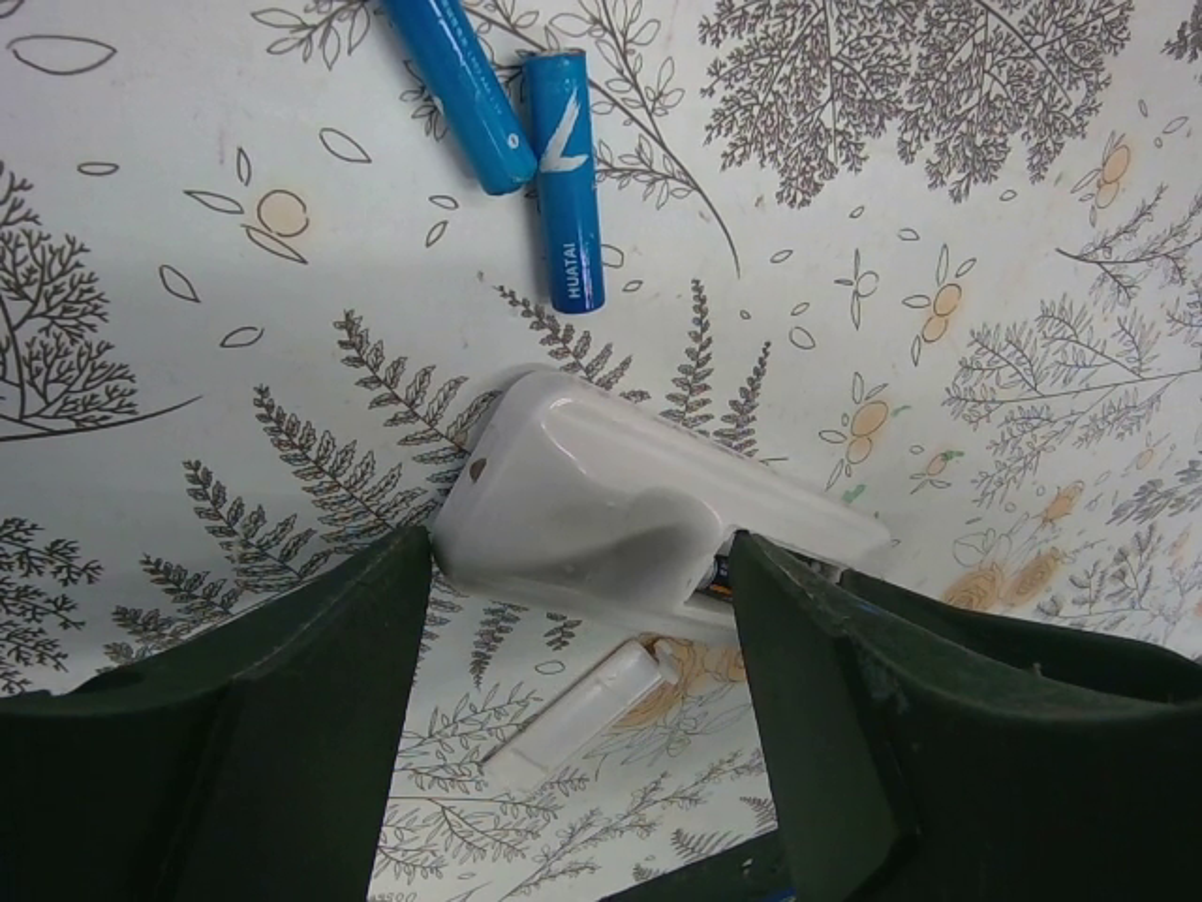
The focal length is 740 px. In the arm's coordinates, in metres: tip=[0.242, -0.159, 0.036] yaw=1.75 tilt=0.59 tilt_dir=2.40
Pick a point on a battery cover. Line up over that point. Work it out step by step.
Battery cover: pixel (573, 711)
Where the gripper would land: (573, 539)
Error right in the image ≈ 0.009 m
Error up in the image ≈ -0.076 m
Image right, in the arm's axes = (cos(yaw), sin(yaw)) = (cos(1.75), sin(1.75)) = (-0.178, 0.984)
Image up, in the arm's axes = (-sin(yaw), cos(yaw)) = (-0.984, -0.178)
Move = error right × image right + error up × image up = 0.009 × (-0.178, 0.984) + (-0.076) × (-0.984, -0.178) = (0.073, 0.022) m
Target = tip + move = (0.242, -0.159) + (0.073, 0.022) = (0.315, -0.137) m
Distance to move = √(0.073² + 0.022²) = 0.076 m
Lined up before moving (within 0.02 m)? 0.076 ≥ 0.02, so no
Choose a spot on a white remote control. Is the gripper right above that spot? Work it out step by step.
White remote control: pixel (630, 506)
Where the gripper would land: (573, 539)
Error right in the image ≈ 0.012 m
Error up in the image ≈ 0.005 m
Image right, in the arm's axes = (cos(yaw), sin(yaw)) = (cos(1.75), sin(1.75)) = (-0.178, 0.984)
Image up, in the arm's axes = (-sin(yaw), cos(yaw)) = (-0.984, -0.178)
Move = error right × image right + error up × image up = 0.012 × (-0.178, 0.984) + 0.005 × (-0.984, -0.178) = (-0.007, 0.011) m
Target = tip + move = (0.242, -0.159) + (-0.007, 0.011) = (0.235, -0.148) m
Distance to move = √((-0.007)² + 0.011²) = 0.013 m
Lined up (within 0.02 m)? 0.013 < 0.02, so yes
